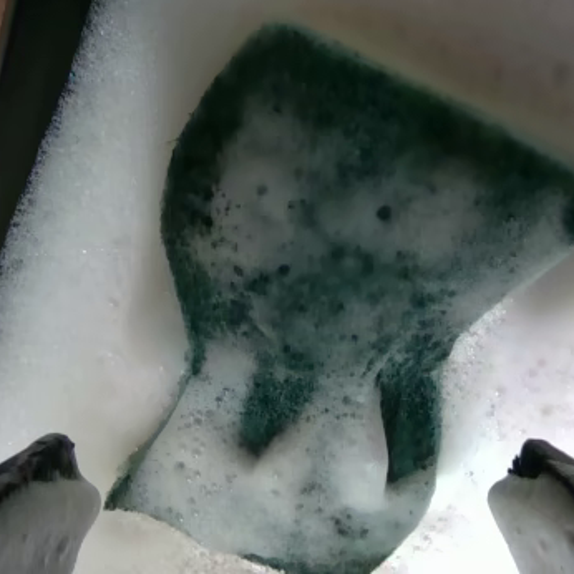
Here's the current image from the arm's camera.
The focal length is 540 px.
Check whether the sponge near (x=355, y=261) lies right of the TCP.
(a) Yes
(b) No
a
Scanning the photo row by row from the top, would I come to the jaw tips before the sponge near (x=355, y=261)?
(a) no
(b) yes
a
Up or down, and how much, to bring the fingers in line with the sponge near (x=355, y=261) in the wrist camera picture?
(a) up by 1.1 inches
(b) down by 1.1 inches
a
